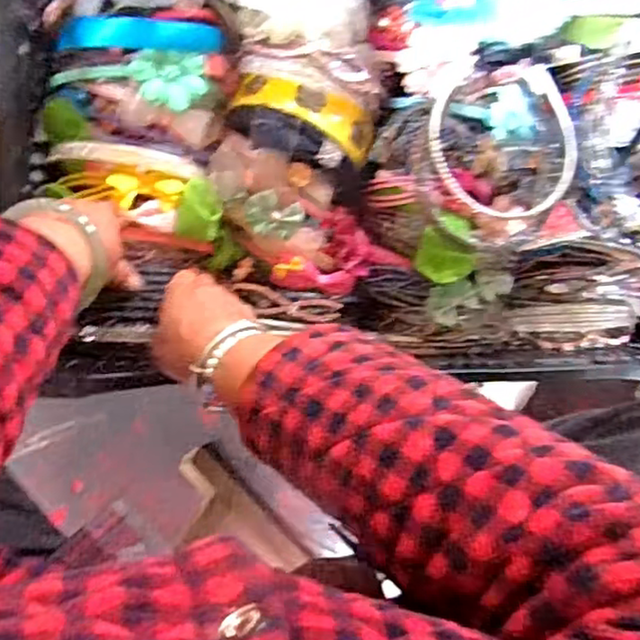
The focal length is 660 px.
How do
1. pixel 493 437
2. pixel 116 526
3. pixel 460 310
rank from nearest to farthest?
pixel 493 437 < pixel 116 526 < pixel 460 310

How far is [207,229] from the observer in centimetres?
51.1

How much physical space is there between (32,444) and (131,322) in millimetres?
243

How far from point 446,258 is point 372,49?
0.610 ft

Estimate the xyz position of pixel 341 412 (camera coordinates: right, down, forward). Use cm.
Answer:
(1.0, 4.6, 33.7)

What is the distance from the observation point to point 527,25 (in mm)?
536

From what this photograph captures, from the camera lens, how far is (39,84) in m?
0.513

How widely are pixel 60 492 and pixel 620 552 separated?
57.6 centimetres

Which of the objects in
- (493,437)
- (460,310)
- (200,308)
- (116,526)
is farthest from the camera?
(460,310)

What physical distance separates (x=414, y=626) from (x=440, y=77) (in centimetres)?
42.9

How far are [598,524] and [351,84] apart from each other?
15.20 inches

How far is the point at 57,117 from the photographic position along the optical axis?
19.30 inches

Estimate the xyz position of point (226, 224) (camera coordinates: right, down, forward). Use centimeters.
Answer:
(-8.0, -8.2, 54.7)

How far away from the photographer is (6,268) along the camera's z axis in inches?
12.38

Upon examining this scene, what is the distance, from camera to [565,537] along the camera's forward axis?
0.258 meters

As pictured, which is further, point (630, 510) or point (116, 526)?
point (116, 526)

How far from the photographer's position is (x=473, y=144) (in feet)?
1.705

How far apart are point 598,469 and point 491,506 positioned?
0.047 m

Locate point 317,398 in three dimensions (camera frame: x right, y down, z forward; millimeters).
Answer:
(-2, 40, 346)

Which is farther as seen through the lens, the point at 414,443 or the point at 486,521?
the point at 414,443

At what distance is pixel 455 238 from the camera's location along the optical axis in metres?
0.525

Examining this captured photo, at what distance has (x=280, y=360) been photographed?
0.367 metres

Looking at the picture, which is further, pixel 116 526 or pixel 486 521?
pixel 116 526
